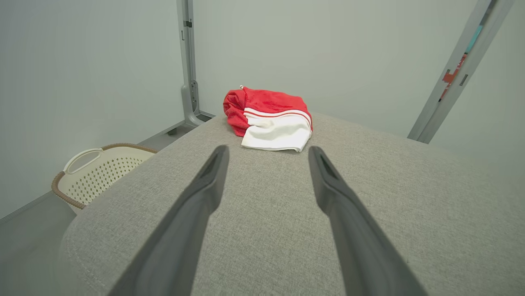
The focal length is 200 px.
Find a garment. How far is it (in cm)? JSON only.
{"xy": [270, 130], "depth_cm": 33.8}
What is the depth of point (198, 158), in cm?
31.2
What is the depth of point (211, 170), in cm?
8.6
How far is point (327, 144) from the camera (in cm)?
37.0
